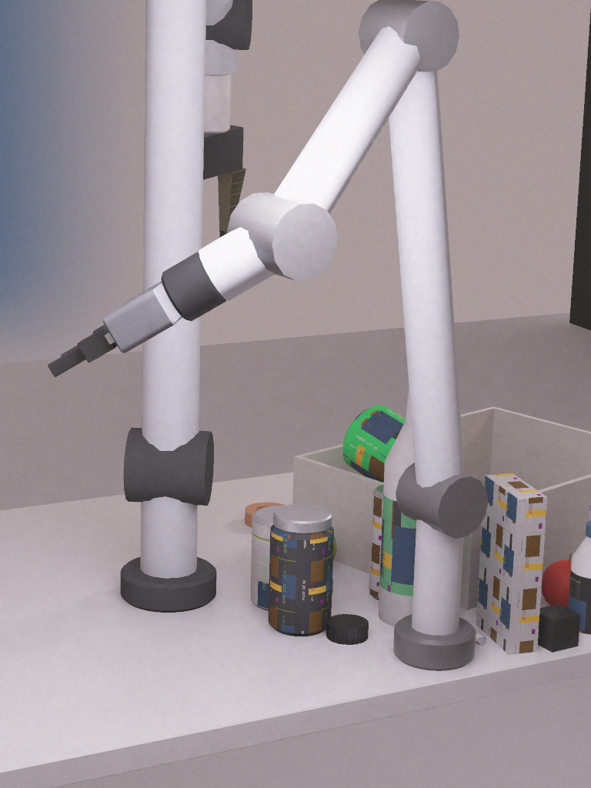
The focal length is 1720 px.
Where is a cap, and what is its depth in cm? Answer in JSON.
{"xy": [347, 629], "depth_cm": 192.1}
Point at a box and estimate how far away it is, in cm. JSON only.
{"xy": [511, 563], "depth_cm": 188.7}
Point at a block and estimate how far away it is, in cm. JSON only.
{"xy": [558, 628], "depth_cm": 191.5}
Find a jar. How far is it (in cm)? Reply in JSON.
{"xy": [301, 569], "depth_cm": 191.7}
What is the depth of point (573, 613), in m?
1.93
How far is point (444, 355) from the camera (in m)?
1.78
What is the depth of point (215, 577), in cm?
204.1
